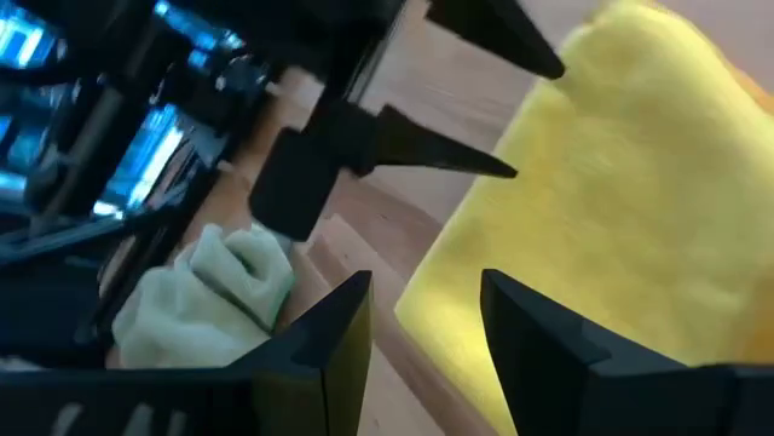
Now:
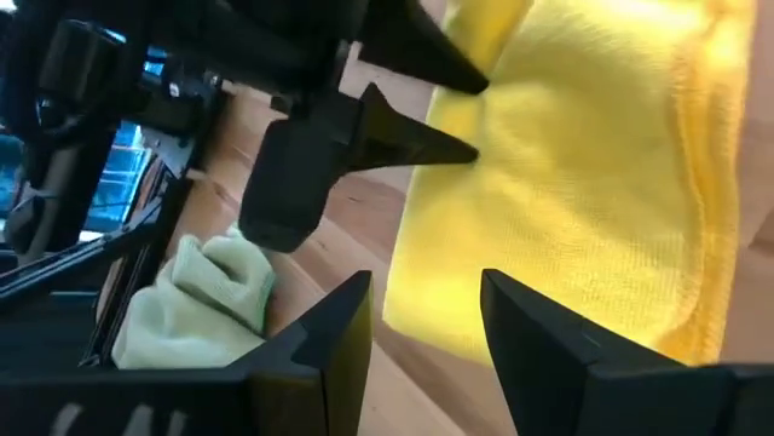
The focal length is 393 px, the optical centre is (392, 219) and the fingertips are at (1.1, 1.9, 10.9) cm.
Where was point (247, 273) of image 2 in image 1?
[267, 270]
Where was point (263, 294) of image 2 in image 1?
[280, 294]
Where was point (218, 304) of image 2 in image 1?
[232, 296]
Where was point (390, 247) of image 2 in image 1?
[414, 264]
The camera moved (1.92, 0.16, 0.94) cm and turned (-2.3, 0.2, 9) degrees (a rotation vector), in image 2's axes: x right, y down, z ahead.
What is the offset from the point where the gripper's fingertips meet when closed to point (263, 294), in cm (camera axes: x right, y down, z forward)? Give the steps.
In image 1: (280, 294)
Lens distortion: small
Corrected for the turn = (280, 294) rotated by (2.3, -0.2, -9) degrees = (291, 294)
Disparity in x = 291 - 263 = 28 px
Pixels from centre = 291 - 392 = -101 px
Depth = (focal length * move right - pixels from centre * move ahead) / disparity = (393 * 1.92 - (-101) * 0.94) / 28 = (754.56 - (-94.94)) / 28 = 849.5 / 28 = 30.3 cm
Right of the camera = (x - centre x) * depth / focal length = (263 - 392) * 30.3 / 393 = -9.9 cm
Down from the camera = (y - centre y) * depth / focal length = (294 - 219) * 30.3 / 393 = 5.8 cm
Offset = (right, down, depth) - fingertips = (-9.9, 5.8, 30.3) - (1.1, 1.9, 10.9) = (-11.0, 3.9, 19.4) cm
Would the fingertips close on that exact spot? no
